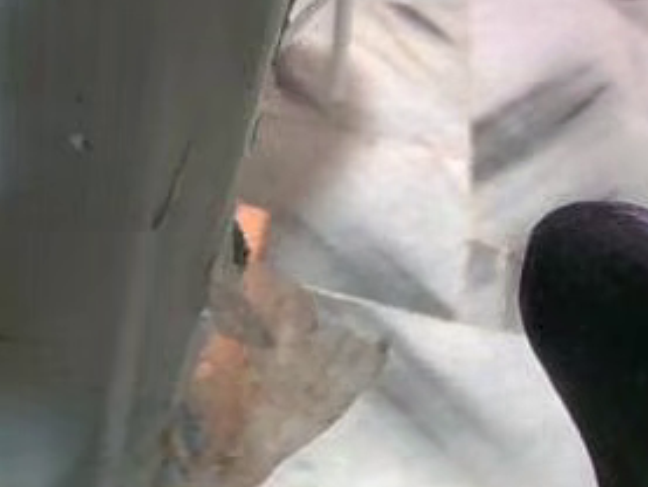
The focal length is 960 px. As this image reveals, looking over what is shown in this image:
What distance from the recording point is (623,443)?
0.093 meters

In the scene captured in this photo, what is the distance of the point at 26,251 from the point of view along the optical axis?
3.67 inches

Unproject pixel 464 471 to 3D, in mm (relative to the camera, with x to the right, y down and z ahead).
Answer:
(132, 222, 975)

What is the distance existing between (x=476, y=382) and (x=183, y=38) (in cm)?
97.3

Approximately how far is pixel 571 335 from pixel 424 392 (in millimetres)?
918

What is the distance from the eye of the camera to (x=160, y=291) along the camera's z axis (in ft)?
0.348

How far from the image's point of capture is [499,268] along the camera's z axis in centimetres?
110.0

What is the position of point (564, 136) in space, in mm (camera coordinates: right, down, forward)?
(297, -136, 1250)

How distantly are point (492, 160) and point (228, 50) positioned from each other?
1.132m

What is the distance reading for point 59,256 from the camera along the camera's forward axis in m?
0.095

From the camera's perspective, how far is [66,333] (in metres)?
0.108

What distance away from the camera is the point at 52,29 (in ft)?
0.242

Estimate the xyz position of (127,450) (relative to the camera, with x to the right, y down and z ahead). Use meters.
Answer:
(-0.030, 0.031, 0.141)

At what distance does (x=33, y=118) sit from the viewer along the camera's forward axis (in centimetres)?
8.1

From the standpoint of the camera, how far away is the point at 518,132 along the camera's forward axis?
1232 millimetres

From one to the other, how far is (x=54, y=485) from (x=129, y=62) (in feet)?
0.296
